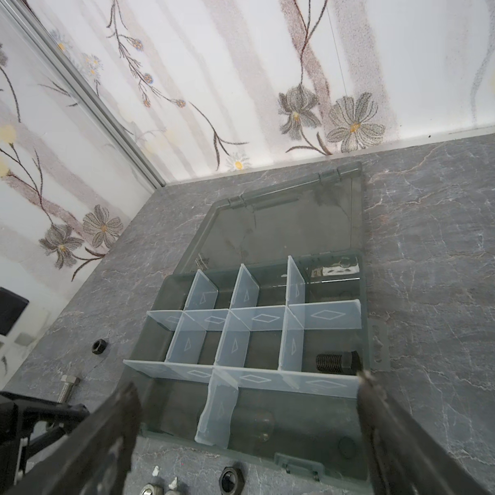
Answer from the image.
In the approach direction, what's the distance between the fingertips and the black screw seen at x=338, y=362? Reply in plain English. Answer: Around 5.1in to go.
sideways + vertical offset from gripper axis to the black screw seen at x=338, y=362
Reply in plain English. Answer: You'd move 3.6in right and 5.3in down.
